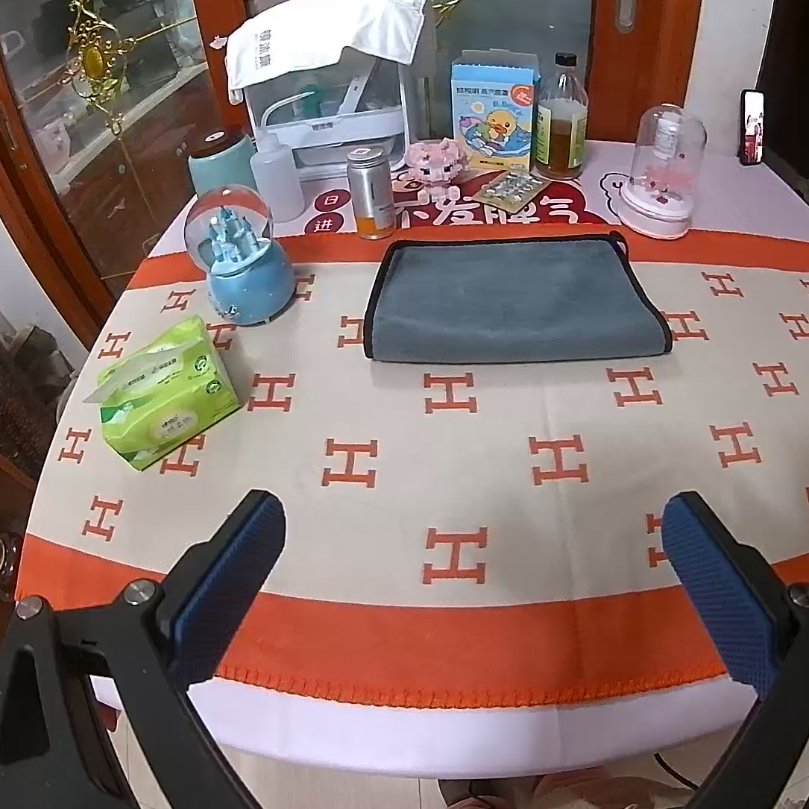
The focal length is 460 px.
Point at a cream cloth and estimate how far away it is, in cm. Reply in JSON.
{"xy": [546, 429], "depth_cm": 38.9}
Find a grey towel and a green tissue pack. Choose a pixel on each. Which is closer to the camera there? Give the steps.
Grey towel: at (514, 300), depth ≈ 47.0 cm
Green tissue pack: at (170, 395), depth ≈ 34.4 cm
Compare the depths: 34.4 < 47.0
Closer: green tissue pack
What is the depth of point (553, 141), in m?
0.606
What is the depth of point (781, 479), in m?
0.344
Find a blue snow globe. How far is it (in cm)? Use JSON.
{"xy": [244, 257], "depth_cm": 43.0}
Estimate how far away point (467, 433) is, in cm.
38.8
